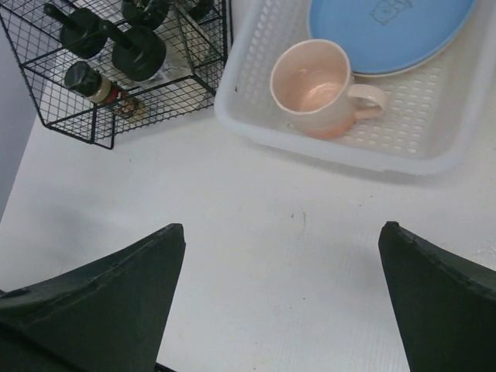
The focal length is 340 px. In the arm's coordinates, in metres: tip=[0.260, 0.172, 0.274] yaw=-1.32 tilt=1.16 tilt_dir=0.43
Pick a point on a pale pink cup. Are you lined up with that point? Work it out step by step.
Pale pink cup: pixel (317, 61)
Where the gripper would land if it went straight down: (370, 255)
Error right in the image ≈ -0.038 m
Error up in the image ≈ 0.221 m
Image right, in the arm's axes = (cos(yaw), sin(yaw)) = (cos(-1.32), sin(-1.32)) = (0.248, -0.969)
Image up, in the arm's axes = (-sin(yaw), cos(yaw)) = (0.969, 0.248)
Move = error right × image right + error up × image up = -0.038 × (0.248, -0.969) + 0.221 × (0.969, 0.248) = (0.205, 0.092) m
Target = tip + move = (0.260, 0.172) + (0.205, 0.092) = (0.465, 0.264) m
Length of the move = √(0.205² + 0.092²) = 0.225 m
Lined up (within 0.02 m)? 0.225 ≥ 0.02, so no
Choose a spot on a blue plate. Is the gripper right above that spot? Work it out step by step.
Blue plate: pixel (390, 32)
Where the gripper would land if it went straight down: (370, 255)
Error right in the image ≈ 0.044 m
Error up in the image ≈ 0.268 m
Image right, in the arm's axes = (cos(yaw), sin(yaw)) = (cos(-1.32), sin(-1.32)) = (0.248, -0.969)
Image up, in the arm's axes = (-sin(yaw), cos(yaw)) = (0.969, 0.248)
Move = error right × image right + error up × image up = 0.044 × (0.248, -0.969) + 0.268 × (0.969, 0.248) = (0.271, 0.024) m
Target = tip + move = (0.260, 0.172) + (0.271, 0.024) = (0.531, 0.196) m
Length of the move = √(0.271² + 0.024²) = 0.272 m
Lined up (within 0.02 m)? 0.272 ≥ 0.02, so no
